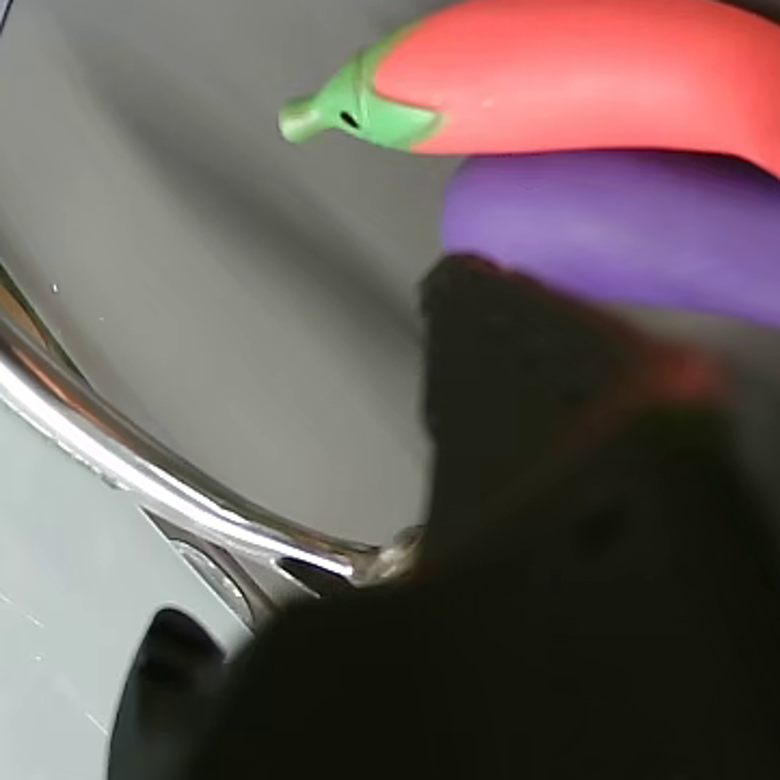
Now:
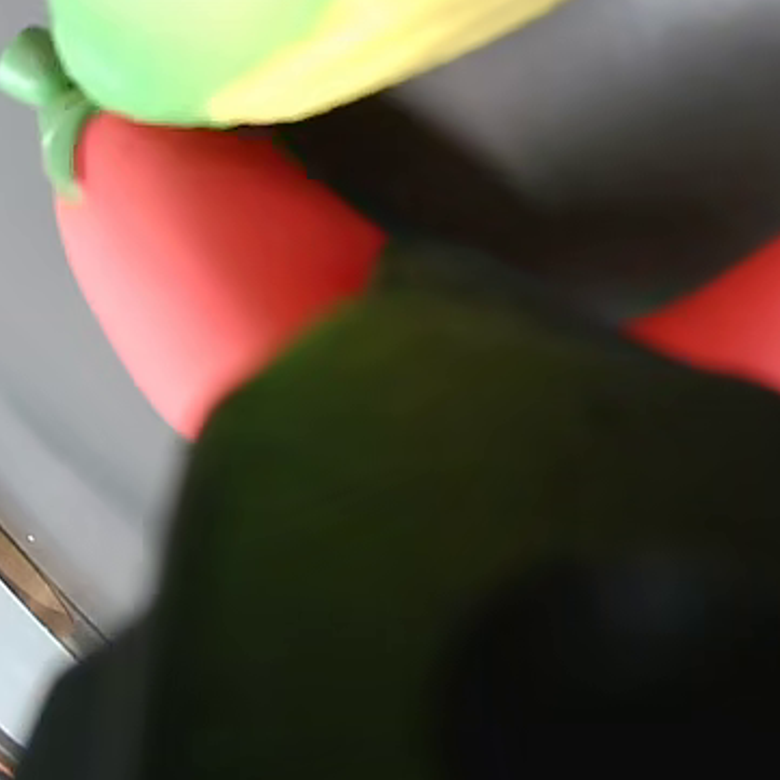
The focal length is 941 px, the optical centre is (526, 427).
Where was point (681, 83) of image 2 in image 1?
out of view
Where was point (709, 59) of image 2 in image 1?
out of view
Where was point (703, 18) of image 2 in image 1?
out of view
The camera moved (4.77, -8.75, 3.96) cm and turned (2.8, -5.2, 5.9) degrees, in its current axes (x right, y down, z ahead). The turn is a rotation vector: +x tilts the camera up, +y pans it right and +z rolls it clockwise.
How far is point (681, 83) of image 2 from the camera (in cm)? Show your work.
Match in image 1: out of view, so can't triangulate
Depth ≈ 9.9 cm
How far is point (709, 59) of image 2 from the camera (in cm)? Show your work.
Match in image 1: out of view, so can't triangulate
Depth ≈ 9.5 cm
